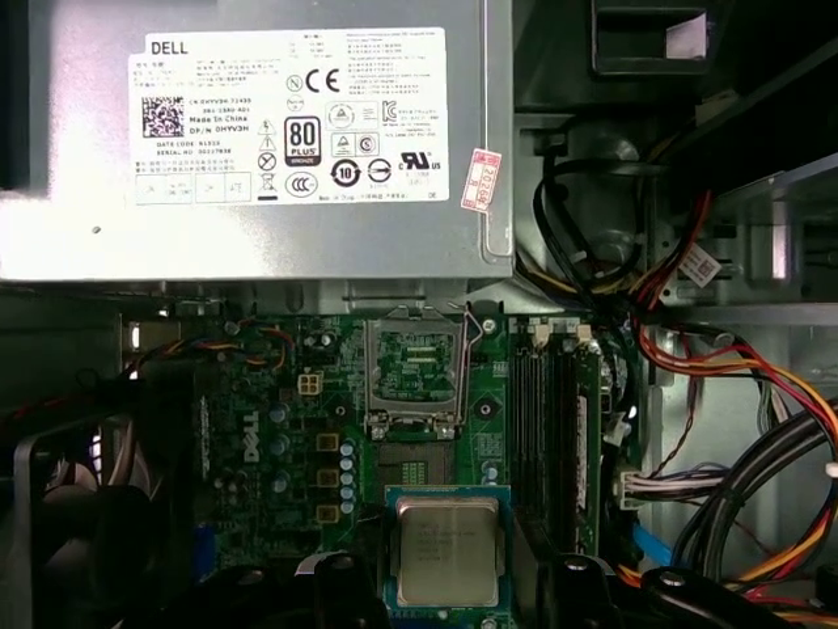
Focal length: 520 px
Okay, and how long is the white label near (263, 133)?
About 7.7 cm, I think.
